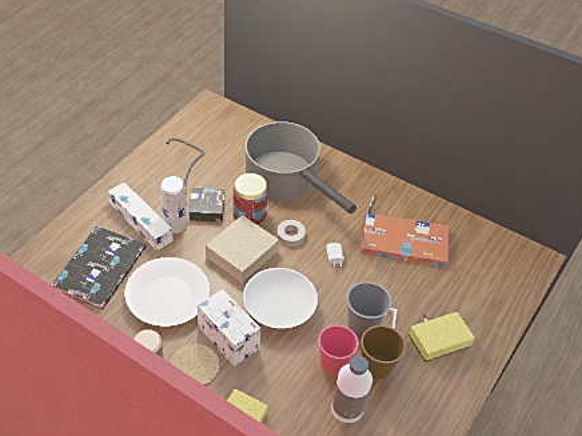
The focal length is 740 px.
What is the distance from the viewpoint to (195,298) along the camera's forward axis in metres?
1.508

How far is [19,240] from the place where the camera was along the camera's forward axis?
8.343ft

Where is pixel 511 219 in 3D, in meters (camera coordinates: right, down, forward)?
(0.521, 0.005, 1.817)

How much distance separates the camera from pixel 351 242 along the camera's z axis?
164.8cm

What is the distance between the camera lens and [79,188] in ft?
8.951

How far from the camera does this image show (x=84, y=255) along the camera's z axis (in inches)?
61.18

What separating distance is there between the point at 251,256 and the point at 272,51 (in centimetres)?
61.2

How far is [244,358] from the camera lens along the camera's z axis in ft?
4.679

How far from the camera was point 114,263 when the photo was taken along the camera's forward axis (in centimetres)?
154.5

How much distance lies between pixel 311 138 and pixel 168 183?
0.379 m

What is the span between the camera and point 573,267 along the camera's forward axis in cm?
263.3

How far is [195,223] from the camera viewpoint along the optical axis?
1.654 meters

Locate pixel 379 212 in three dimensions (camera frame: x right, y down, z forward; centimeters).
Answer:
(20.0, -1.1, 171.2)

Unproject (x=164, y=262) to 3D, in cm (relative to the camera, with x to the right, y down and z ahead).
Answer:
(-26.8, 9.3, 155.2)

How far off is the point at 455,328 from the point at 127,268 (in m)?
0.678

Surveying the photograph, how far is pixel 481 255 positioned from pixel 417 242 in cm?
14.2

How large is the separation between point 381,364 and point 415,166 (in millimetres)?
664
